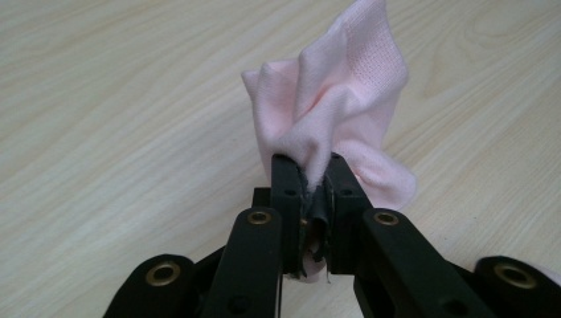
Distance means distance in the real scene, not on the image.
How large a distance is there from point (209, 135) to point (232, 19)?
9.6 cm

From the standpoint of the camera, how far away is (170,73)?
0.625 feet

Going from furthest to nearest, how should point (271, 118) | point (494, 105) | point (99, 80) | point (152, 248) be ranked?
1. point (494, 105)
2. point (99, 80)
3. point (152, 248)
4. point (271, 118)

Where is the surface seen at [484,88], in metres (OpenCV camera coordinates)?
(0.156, -0.054, 0.218)

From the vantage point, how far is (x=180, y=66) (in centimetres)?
19.3

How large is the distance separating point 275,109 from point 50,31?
18.9 cm

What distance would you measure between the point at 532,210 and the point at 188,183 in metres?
0.217

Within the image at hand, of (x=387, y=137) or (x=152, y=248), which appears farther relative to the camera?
(x=387, y=137)

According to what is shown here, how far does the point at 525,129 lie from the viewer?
20.8 centimetres

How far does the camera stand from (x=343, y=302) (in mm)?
152

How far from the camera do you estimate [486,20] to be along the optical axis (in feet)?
0.805

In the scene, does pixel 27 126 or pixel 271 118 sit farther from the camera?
pixel 27 126

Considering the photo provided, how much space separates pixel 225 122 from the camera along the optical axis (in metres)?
0.182

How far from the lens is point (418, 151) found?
19.0 centimetres

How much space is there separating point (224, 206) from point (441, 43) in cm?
21.1

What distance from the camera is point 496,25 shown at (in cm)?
24.5

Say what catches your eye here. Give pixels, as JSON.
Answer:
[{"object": "held pink cloth", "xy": [334, 111]}]

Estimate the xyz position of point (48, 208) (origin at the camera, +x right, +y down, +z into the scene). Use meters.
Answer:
(-0.125, 0.027, 0.153)
